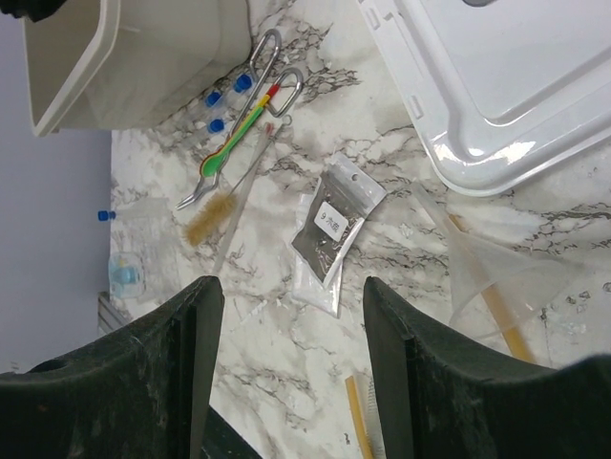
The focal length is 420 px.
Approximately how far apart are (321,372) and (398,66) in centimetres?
25.1

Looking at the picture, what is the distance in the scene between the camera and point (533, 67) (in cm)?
20.9

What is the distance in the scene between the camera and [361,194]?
30.7cm

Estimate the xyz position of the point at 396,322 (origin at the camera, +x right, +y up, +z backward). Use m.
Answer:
(0.021, -0.022, -0.097)

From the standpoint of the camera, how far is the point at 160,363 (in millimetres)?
86

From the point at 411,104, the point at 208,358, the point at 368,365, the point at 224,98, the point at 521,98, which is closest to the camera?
the point at 208,358

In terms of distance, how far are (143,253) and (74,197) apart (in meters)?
0.218

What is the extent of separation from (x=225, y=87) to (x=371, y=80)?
19.9cm

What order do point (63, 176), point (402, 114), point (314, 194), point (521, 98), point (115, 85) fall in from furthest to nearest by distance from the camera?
point (63, 176) > point (115, 85) > point (314, 194) > point (402, 114) > point (521, 98)

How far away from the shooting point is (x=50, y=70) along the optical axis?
0.508 metres

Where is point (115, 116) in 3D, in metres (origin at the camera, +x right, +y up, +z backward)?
(-0.216, 0.129, -0.471)

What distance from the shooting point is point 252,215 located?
1.379 feet

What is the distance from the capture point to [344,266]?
0.332 meters

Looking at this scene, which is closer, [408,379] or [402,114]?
[408,379]

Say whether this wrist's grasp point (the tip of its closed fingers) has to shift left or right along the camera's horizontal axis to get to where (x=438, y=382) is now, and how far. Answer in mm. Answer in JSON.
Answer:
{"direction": "right", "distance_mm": 25}

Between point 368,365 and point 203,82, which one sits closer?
point 368,365

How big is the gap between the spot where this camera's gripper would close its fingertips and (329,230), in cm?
17.6

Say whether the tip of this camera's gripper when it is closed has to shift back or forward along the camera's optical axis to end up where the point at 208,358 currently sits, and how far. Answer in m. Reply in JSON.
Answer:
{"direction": "back", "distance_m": 0.023}

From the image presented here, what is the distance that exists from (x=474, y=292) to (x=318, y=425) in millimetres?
202

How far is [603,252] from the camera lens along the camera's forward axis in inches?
8.01

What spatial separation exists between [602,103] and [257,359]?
36.1 centimetres

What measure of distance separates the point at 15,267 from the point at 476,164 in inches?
29.86

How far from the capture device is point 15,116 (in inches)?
25.86

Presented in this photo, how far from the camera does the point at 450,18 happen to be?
240mm

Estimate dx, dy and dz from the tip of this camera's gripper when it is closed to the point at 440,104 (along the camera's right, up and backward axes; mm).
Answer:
(85, 94, -97)

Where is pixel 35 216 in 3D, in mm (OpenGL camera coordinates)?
(-462, 22, -703)

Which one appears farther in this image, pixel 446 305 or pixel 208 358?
pixel 446 305
